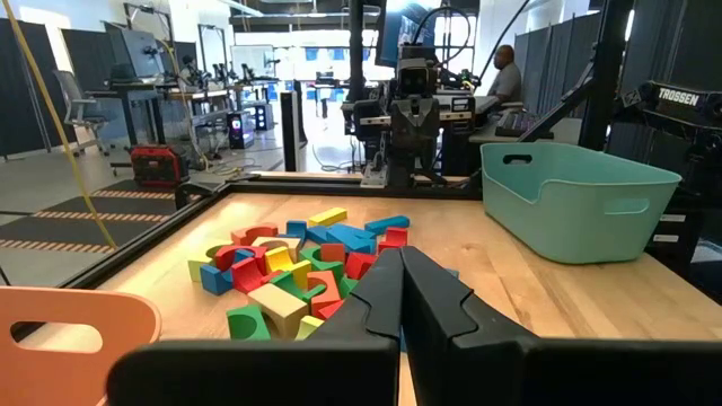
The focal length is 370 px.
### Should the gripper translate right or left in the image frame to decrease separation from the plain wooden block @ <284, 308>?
left

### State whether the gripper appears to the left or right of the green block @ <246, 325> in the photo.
right

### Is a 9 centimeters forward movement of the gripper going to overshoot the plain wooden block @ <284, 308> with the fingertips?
no

